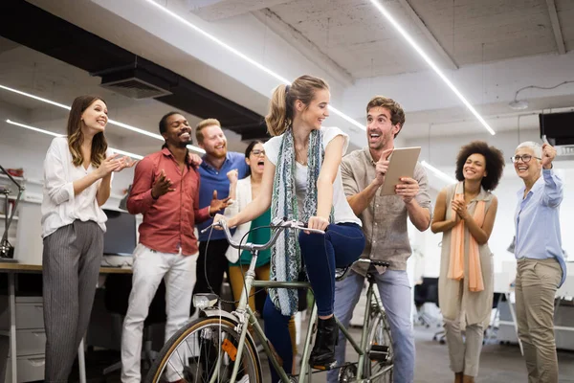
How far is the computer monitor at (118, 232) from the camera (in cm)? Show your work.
Opposite edges: (119, 211), (119, 255)
Real size ≈ 35.1 cm
Size in the image = 255 − 211 = 44 px
Focal length ≈ 540 px
Distance = focal length × real size ÷ size in the image = 540 × 35.1 ÷ 44 = 430.8 cm
